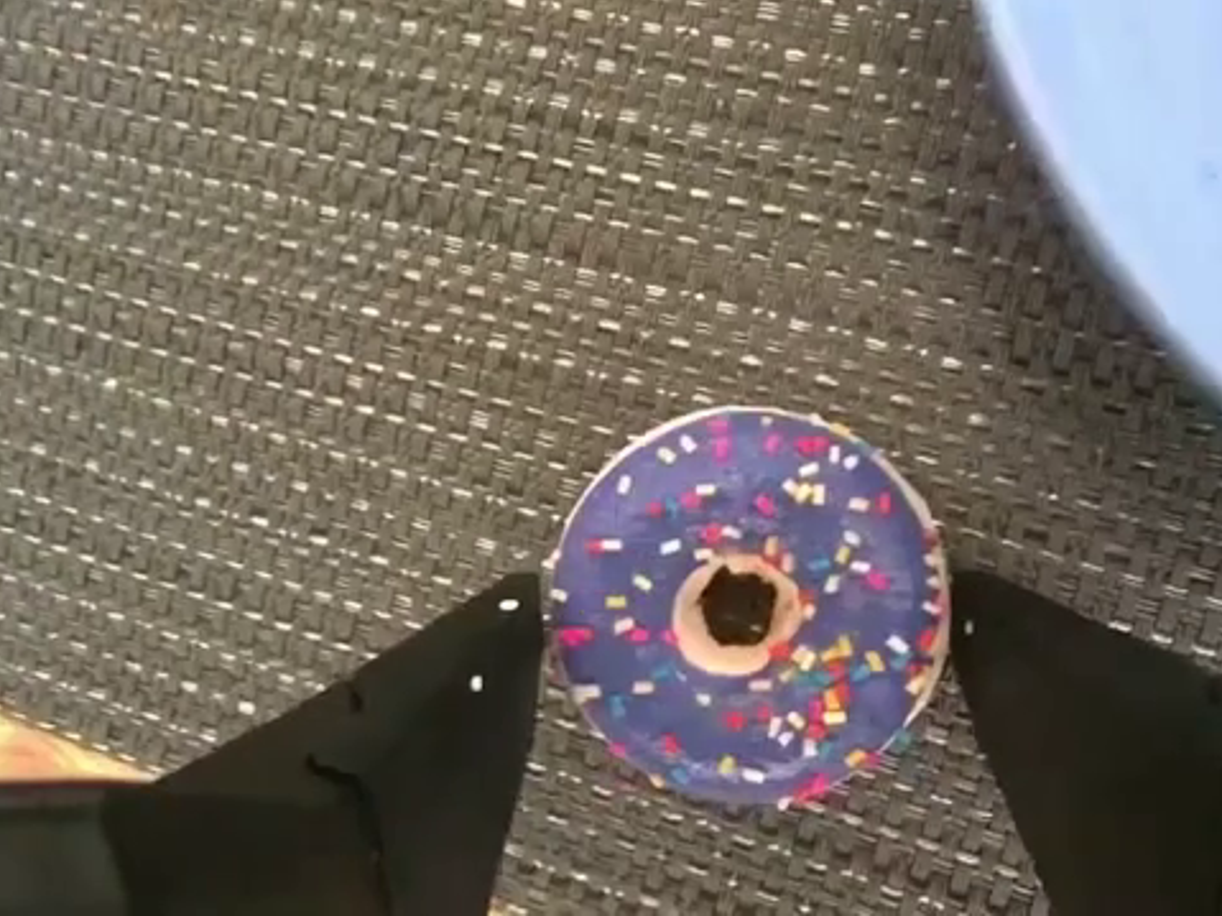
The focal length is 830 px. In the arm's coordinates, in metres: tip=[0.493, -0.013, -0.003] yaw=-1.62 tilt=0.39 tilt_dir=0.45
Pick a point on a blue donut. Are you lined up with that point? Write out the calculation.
Blue donut: pixel (748, 605)
Going straight down, the gripper lands at: (746, 603)
Offset right in the picture ≈ 0.001 m
Offset up in the picture ≈ 0.002 m
Picture right, in the arm's axes = (cos(yaw), sin(yaw)) = (cos(-1.62), sin(-1.62)) = (-0.049, -0.999)
Picture up, in the arm's axes = (-sin(yaw), cos(yaw)) = (0.999, -0.049)
Move = offset right × picture right + offset up × picture up = 0.001 × (-0.049, -0.999) + 0.002 × (0.999, -0.049) = (0.002, -0.001) m
Goal = tip + move = (0.493, -0.013) + (0.002, -0.001) = (0.495, -0.014) m
Distance to move = √(0.002² + (-0.001)²) = 0.002 m
Lined up (within 0.02 m)? 0.002 < 0.02, so yes
